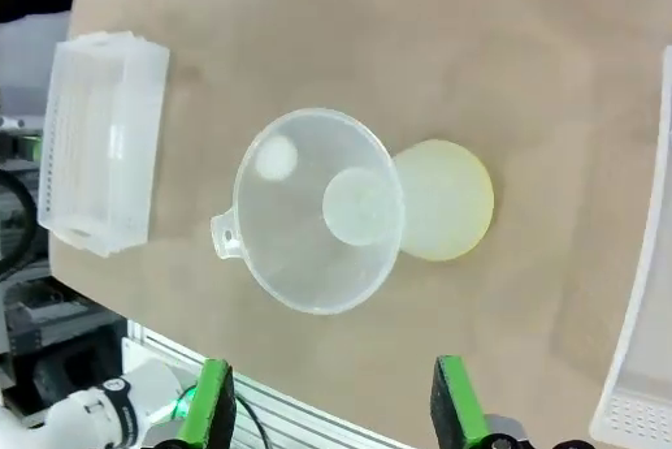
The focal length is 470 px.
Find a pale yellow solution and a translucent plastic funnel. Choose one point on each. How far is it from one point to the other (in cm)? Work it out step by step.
Pale yellow solution: at (447, 185), depth ≈ 36.4 cm
Translucent plastic funnel: at (315, 217), depth ≈ 27.5 cm
Gap in the image plane ≈ 11.2 cm
Depth gap = 36.4 - 27.5 = 8.9 cm
Total distance = √(gap in the image plane² + depth gap²) = √(11.2² + 8.9²) = 14.3 cm
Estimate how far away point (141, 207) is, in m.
0.60
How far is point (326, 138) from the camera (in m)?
0.24
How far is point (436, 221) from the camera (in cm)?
36.9
